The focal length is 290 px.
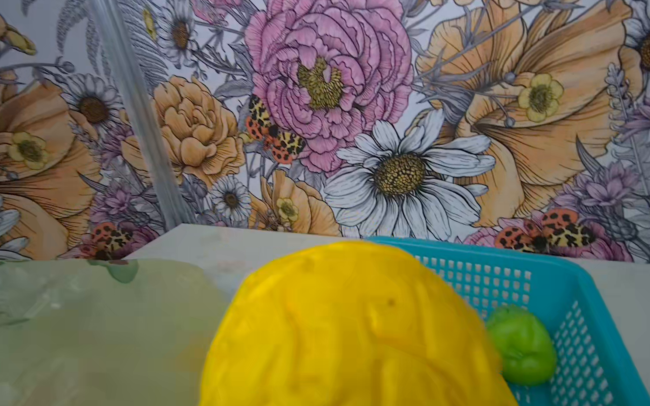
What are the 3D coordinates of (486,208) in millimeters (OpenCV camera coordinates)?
(302, 11, 520)

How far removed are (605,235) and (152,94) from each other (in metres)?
0.993

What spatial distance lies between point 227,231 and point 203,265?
14.0 cm

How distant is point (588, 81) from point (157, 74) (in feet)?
2.812

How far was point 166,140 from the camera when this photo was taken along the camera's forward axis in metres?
0.801

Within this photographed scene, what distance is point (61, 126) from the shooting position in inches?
25.33

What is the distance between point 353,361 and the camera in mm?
73

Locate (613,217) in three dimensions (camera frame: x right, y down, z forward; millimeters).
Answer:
(473, 21, 440)

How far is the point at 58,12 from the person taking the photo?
0.635m

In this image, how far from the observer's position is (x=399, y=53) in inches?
19.32

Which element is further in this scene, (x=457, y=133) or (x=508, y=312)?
(x=457, y=133)

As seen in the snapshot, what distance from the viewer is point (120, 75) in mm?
732

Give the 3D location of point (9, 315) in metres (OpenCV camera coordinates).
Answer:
(-0.209, 0.070, 0.213)

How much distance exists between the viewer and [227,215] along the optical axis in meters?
0.815

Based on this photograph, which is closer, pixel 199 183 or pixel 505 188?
pixel 505 188

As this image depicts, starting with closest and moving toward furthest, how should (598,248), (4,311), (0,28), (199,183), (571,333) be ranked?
(4,311)
(571,333)
(598,248)
(0,28)
(199,183)

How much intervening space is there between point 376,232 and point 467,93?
31.3 centimetres

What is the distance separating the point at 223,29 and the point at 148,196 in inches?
17.75

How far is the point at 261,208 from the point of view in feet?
2.480

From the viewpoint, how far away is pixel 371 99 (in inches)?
21.23

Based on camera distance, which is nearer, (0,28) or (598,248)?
(598,248)

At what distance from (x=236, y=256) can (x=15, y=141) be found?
1.437ft

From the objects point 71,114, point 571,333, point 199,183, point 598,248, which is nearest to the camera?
point 571,333
